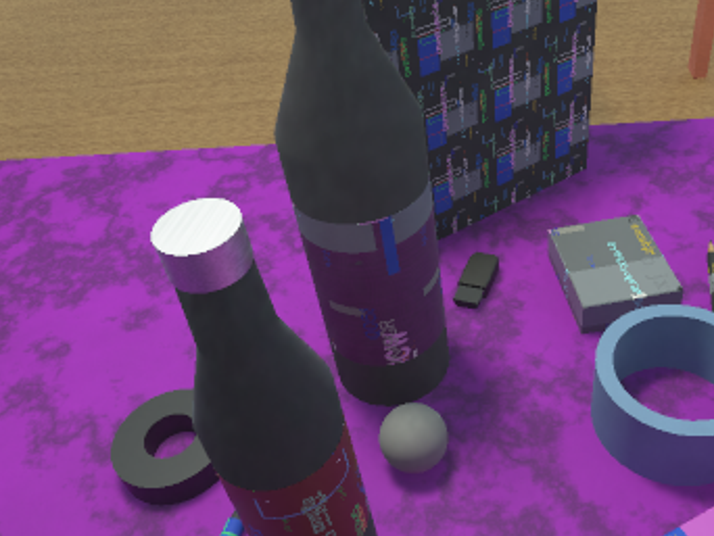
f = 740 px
Input: How far is the ball at (414, 439) to the spot at pixel (80, 78)?
A: 372.8cm B: 156.2cm C: 241.3cm
Output: C
Input: How far is the box at (610, 270) to the spot at pixel (570, 140)?
A: 4.3cm B: 9.8cm C: 6.5cm D: 14.8cm
Output: D
Input: How far is the spot at pixel (633, 247) to the spot at pixel (445, 386)?
A: 33.3cm B: 8.4cm C: 16.7cm
Output: C
Input: How far is the spot at pixel (216, 217) to the spot at pixel (564, 253)?
A: 329.3cm B: 151.5cm C: 69.7cm D: 32.1cm
Output: D
